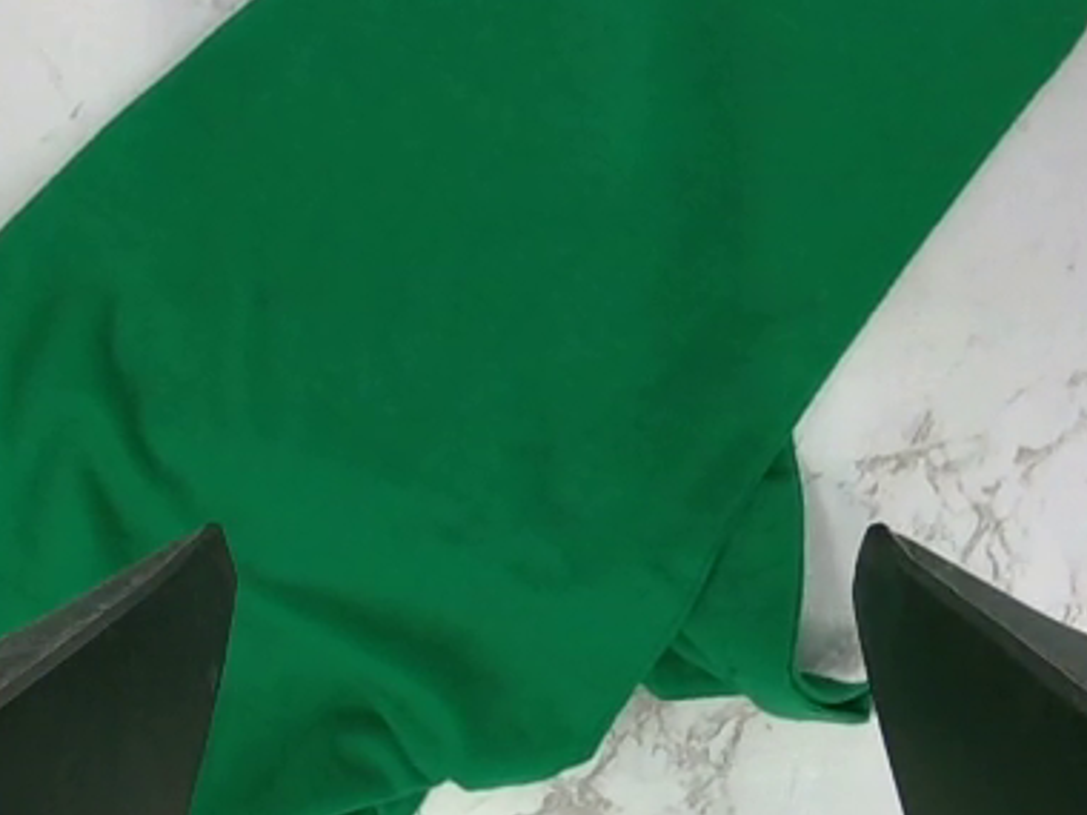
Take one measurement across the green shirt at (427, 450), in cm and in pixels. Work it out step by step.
True size ≈ 20.9 cm
Edge pixels: (162, 81), (616, 713)
Size in the image = √((616 − 162)² + (713 − 81)²) = 778 px
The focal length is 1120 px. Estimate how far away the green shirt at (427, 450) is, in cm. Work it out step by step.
Depth = focal length × true size ÷ size in the image = 1120 × 20.9 ÷ 778 = 30.1 cm
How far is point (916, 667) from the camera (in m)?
0.125
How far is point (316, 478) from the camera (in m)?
0.310
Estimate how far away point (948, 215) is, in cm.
29.3
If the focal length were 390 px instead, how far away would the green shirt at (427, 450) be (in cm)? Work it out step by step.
Depth = focal length × true size ÷ size in the image = 390 × 20.9 ÷ 778 = 10.5 cm
